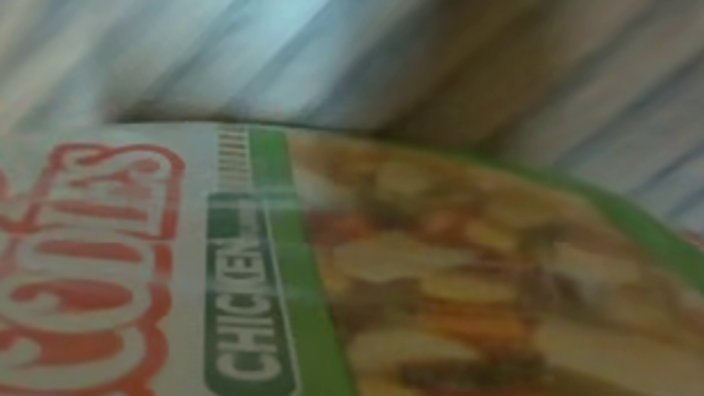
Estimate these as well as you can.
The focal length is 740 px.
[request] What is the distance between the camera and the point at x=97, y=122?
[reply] 11.8 cm.
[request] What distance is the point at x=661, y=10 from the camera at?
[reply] 10.7 cm.
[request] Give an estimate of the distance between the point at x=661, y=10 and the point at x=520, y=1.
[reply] 1.9 cm.
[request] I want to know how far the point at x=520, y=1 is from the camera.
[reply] 10.9 cm.
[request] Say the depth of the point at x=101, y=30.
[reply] 11.4 cm.
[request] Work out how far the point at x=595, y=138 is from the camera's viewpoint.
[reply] 11.3 cm.
